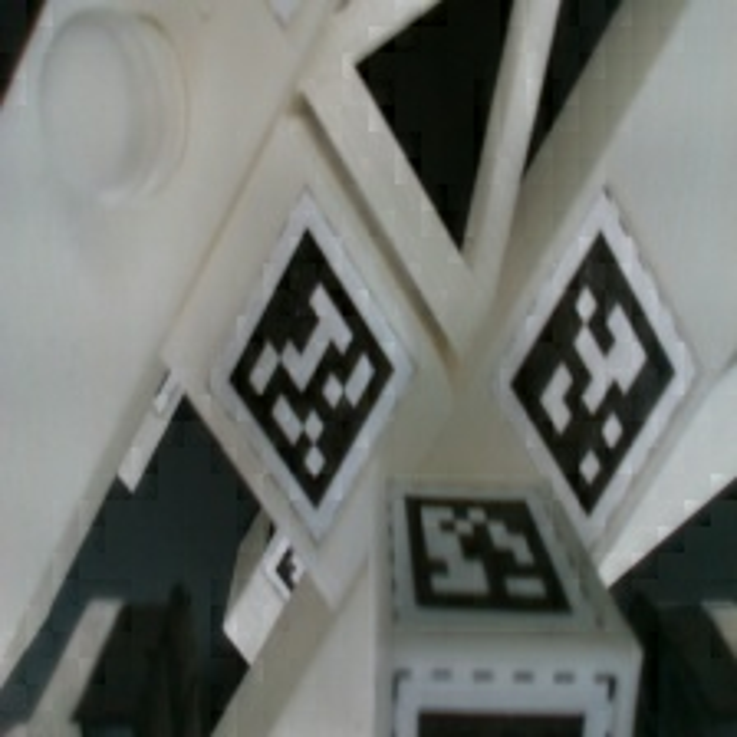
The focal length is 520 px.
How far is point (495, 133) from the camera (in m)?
0.089
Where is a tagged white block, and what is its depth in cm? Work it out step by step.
Position in the image: (495, 616)
Edge pixels: (380, 610), (613, 610)
Apparent size = 613 - 380 = 233 px
Physical size ~ 2.8 cm
Depth = focal length * physical size / apparent size = 520 * 2.8 / 233 = 6.2 cm
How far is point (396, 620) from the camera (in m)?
0.061
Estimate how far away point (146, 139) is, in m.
0.069
